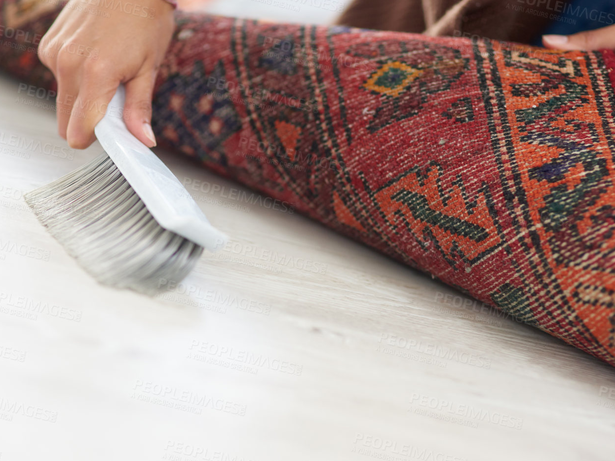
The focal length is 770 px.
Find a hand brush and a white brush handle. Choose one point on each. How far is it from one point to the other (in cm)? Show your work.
Hand brush: at (125, 213), depth ≈ 48.7 cm
White brush handle: at (154, 180), depth ≈ 47.0 cm
Gap across the image ≈ 3.0 cm
Depth gap = 48.7 - 47.0 = 1.7 cm
Straight-line distance = √(gap across the image² + depth gap²) = √(3.0² + 1.7²) = 3.4 cm
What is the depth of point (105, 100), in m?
0.521
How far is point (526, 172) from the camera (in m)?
0.497
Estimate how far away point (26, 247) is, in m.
0.484
